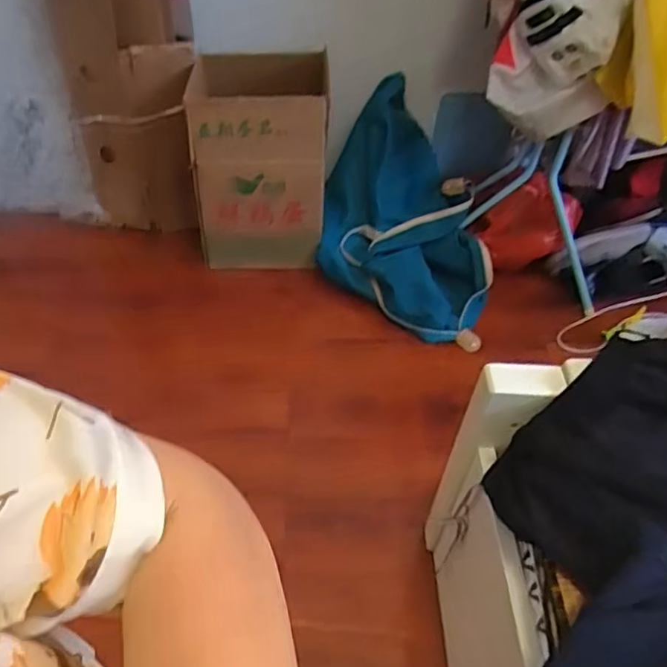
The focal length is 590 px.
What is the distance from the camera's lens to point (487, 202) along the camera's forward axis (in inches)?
60.97

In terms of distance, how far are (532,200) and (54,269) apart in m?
1.279

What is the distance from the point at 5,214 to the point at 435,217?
134.9 centimetres

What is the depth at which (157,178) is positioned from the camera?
1.567 meters

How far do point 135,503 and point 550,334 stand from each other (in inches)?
53.73

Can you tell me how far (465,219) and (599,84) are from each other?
1.334ft

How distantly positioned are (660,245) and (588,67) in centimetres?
63.4

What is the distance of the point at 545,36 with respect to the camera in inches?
47.88

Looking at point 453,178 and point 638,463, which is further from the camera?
point 453,178

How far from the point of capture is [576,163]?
1574mm

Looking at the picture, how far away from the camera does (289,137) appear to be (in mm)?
1343

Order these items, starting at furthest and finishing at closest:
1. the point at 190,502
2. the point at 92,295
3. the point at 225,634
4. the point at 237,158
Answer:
the point at 92,295, the point at 237,158, the point at 190,502, the point at 225,634

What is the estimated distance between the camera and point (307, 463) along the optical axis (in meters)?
1.214

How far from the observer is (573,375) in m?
0.791

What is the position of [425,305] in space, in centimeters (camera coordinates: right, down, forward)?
(21.1, -6.6, 145.1)

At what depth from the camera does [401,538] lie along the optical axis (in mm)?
1124

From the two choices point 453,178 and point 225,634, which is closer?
point 225,634

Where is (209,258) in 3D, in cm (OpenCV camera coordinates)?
(-34.3, -20.6, 159.0)

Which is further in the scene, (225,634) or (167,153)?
(167,153)

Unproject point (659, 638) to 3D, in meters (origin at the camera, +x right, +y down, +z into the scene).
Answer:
(0.293, 0.278, 0.587)

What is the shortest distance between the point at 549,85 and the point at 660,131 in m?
0.252

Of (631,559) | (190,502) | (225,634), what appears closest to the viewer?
(225,634)

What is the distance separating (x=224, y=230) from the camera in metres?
1.521
